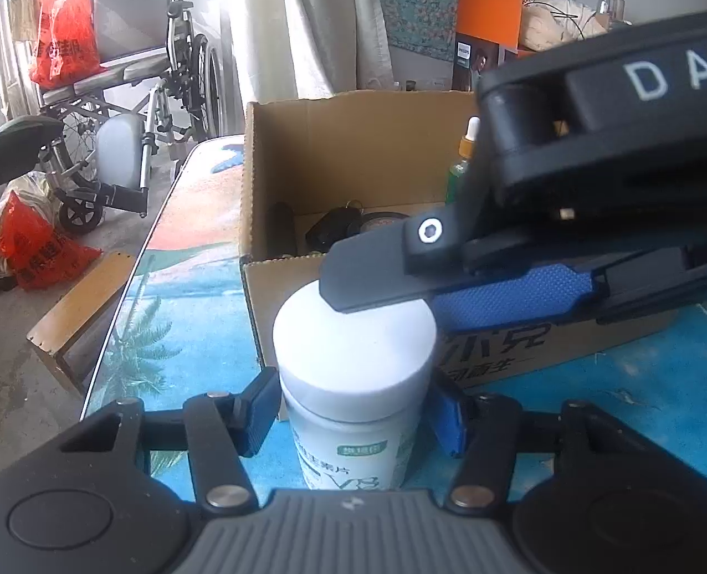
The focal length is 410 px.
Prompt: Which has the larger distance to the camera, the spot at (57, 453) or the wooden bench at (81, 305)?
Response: The wooden bench at (81, 305).

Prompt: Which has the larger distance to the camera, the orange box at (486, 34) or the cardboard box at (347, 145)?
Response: The orange box.

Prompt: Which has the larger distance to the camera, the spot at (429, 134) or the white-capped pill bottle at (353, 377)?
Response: The spot at (429, 134).

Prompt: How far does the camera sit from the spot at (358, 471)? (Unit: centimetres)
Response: 14.2 cm.

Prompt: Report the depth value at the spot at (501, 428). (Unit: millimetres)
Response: 85 mm.

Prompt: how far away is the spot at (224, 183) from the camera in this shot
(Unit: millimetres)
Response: 442 mm.

